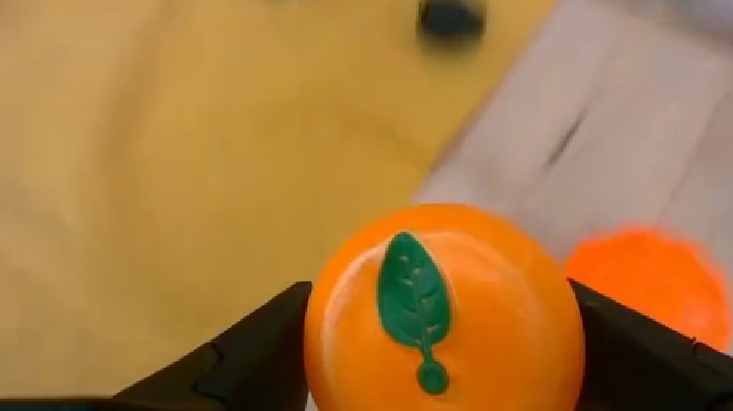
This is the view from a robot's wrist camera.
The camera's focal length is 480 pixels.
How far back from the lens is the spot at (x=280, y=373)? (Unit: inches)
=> Depth: 3.1 inches.
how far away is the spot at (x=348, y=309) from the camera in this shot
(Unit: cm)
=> 7.4 centimeters from the camera.
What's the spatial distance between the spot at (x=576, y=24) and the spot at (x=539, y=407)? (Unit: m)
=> Just about 0.164 meters.
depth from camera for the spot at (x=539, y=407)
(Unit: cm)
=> About 6.8 centimeters.
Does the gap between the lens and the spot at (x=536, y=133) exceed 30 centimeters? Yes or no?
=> no
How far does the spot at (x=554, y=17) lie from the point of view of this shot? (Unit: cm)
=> 18.6 centimeters.
